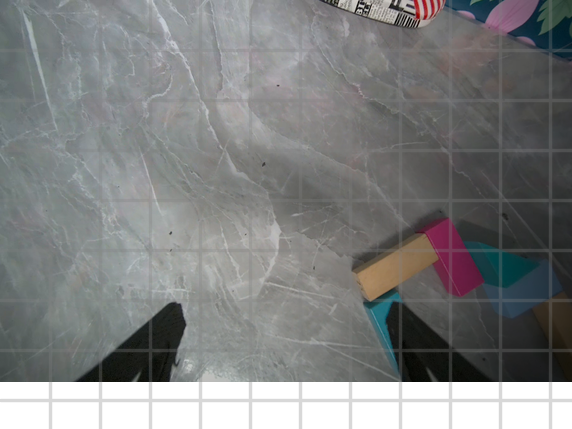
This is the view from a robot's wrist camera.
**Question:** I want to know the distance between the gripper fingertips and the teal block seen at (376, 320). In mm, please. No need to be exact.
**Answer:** Around 125 mm to the teal block seen at (376, 320).

